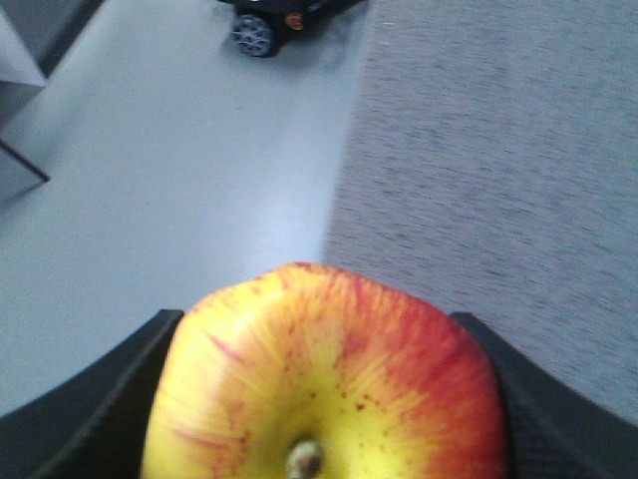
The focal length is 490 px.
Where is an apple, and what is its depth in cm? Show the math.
Position in the image: (325, 388)
Opposite edges: (162, 371), (492, 371)
Size in the image = 492 − 162 = 330 px
Actual size ≈ 6.1 cm
Distance = focal length × actual size ÷ size in the image = 490 × 6.1 ÷ 330 = 9.1 cm
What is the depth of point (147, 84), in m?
1.746
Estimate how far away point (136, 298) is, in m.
1.289
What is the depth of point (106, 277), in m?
1.324
